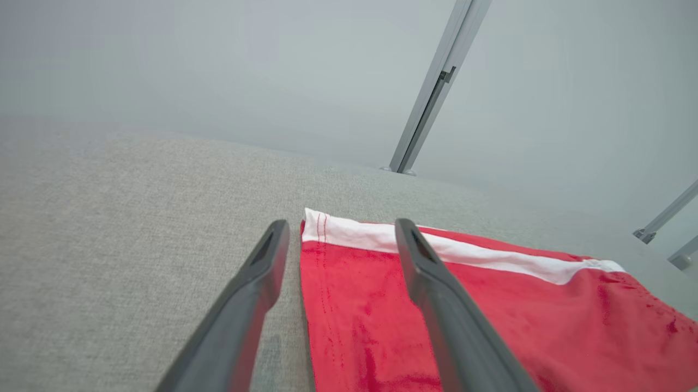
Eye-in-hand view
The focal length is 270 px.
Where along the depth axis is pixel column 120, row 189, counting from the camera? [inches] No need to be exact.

8 in

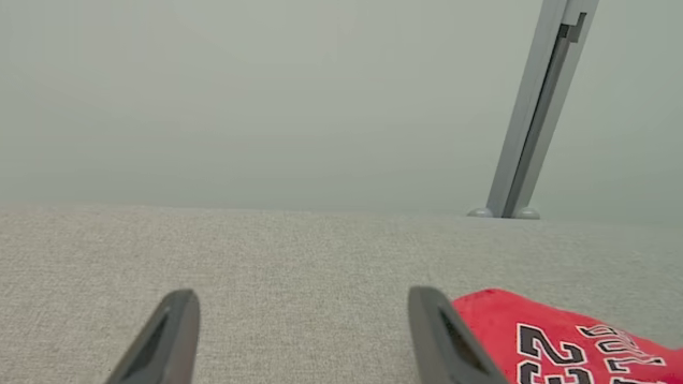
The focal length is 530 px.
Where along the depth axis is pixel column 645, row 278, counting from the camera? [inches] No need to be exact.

15 in

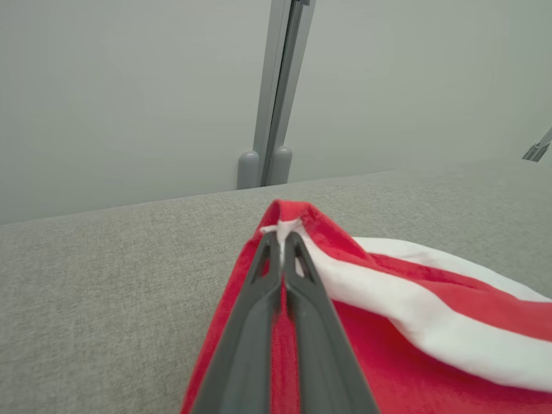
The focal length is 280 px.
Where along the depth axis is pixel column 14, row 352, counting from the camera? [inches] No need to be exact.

5 in

